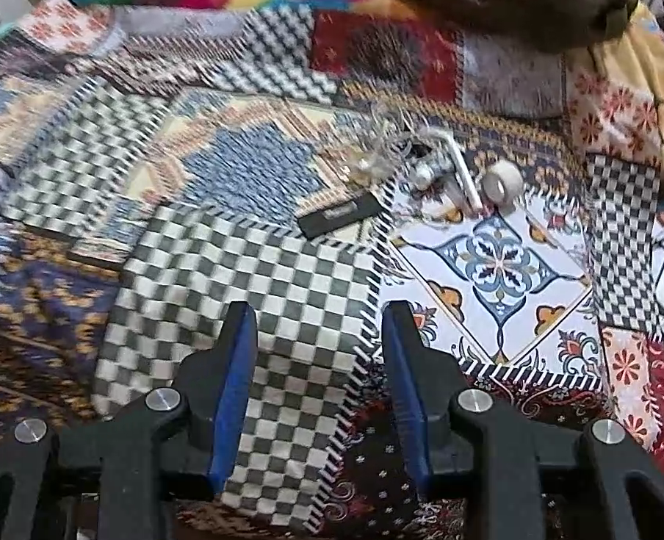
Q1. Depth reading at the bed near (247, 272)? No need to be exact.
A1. around 34cm

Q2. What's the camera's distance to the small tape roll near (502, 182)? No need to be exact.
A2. around 39cm

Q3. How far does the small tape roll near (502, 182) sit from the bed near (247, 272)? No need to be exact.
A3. around 24cm

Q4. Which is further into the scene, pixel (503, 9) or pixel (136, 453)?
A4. pixel (503, 9)

